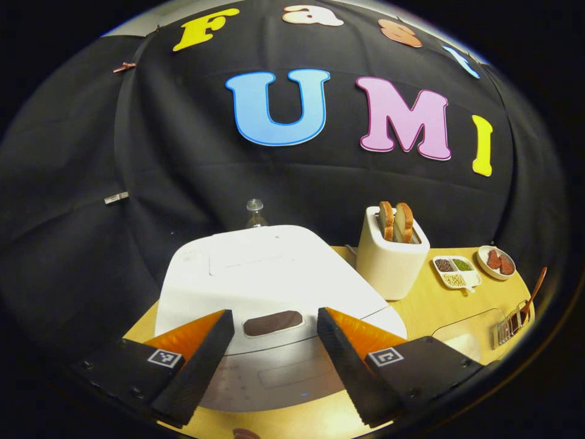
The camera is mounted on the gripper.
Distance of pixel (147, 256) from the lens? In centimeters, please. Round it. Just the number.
68
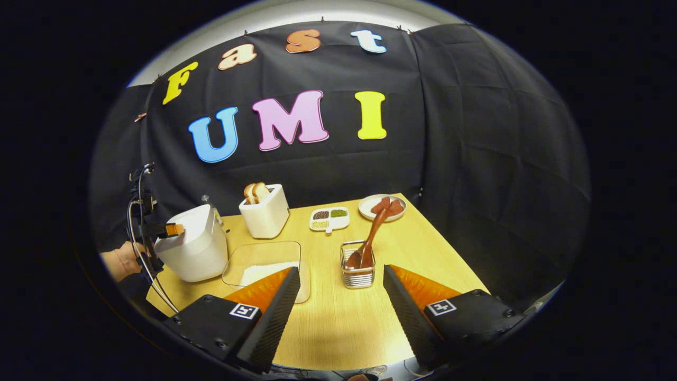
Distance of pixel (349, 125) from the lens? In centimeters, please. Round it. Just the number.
79
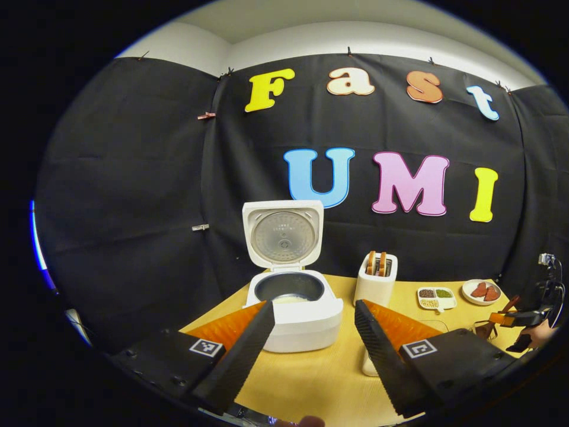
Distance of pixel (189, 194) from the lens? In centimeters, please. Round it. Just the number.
96
